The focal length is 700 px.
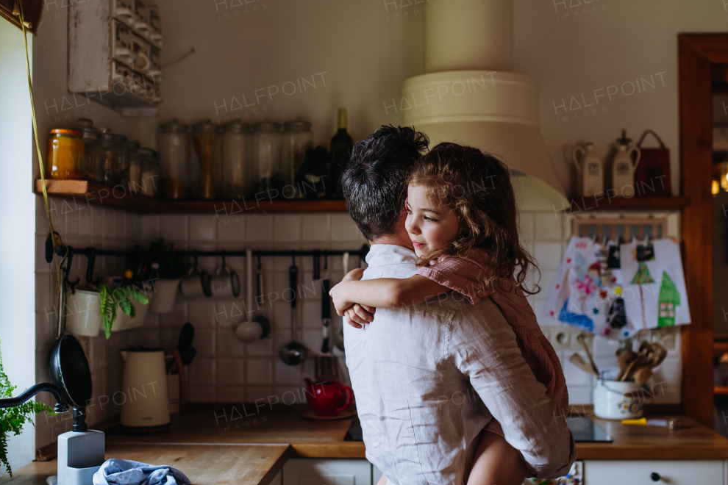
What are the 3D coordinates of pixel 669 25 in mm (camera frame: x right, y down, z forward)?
(1172, -832, 2692)

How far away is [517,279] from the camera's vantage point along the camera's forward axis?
51.2 inches

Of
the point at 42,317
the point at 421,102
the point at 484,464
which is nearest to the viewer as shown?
the point at 484,464

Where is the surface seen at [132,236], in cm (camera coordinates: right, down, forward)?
(-86, -2, 263)

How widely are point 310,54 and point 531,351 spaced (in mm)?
1898

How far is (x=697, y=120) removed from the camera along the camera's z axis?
2.66 m

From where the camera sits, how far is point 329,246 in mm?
2707

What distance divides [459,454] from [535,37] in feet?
6.69

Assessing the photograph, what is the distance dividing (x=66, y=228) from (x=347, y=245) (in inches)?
39.9

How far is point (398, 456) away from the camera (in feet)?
3.69

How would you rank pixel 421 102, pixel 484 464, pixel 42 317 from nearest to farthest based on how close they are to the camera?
pixel 484 464
pixel 42 317
pixel 421 102

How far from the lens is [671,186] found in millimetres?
2652

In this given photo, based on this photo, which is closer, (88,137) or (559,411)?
(559,411)

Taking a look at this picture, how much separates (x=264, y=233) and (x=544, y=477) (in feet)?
5.78

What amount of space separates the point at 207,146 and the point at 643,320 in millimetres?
1756

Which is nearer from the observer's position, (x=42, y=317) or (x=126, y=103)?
(x=42, y=317)

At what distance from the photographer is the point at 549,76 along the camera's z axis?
2709mm

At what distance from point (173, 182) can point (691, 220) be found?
195 centimetres

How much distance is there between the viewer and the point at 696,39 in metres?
2.68

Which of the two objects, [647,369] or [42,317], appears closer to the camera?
[42,317]

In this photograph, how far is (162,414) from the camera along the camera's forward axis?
2.31m

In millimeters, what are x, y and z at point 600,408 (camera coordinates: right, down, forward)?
(838, 588, 2451)

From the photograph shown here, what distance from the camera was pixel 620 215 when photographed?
2656mm
